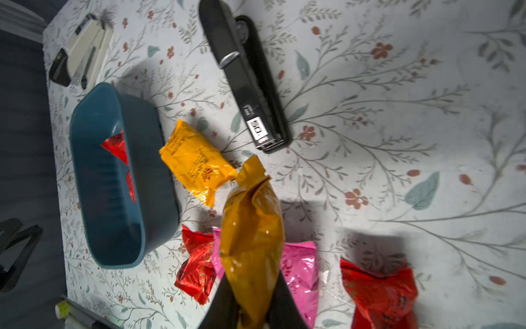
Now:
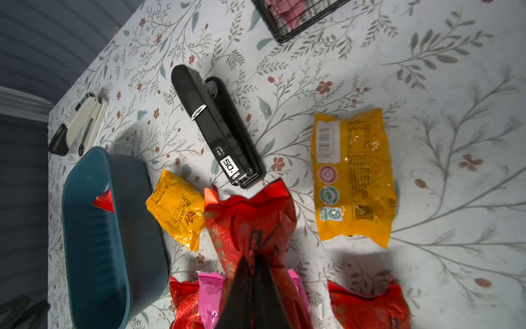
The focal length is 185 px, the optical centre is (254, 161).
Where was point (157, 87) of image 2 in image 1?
[172, 19]
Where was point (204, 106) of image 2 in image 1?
[236, 53]
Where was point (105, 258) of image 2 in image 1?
[116, 197]
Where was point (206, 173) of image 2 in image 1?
[224, 130]
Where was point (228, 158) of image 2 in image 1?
[256, 119]
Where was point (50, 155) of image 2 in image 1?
[49, 82]
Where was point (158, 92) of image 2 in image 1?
[173, 26]
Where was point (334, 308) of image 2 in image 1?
[345, 282]
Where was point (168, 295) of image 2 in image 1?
[177, 239]
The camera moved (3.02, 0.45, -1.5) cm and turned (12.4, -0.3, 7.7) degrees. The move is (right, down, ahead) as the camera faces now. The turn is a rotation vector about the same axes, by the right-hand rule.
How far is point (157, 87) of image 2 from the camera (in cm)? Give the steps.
Match in image 1: (172, 19)
Lens distortion: small, but non-square pixels can throw off triangulation
Depth ~ 34.5 cm
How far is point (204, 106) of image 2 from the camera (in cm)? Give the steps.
Match in image 1: (236, 53)
Lens distortion: small, but non-square pixels can throw off triangulation
Depth ~ 20.7 cm
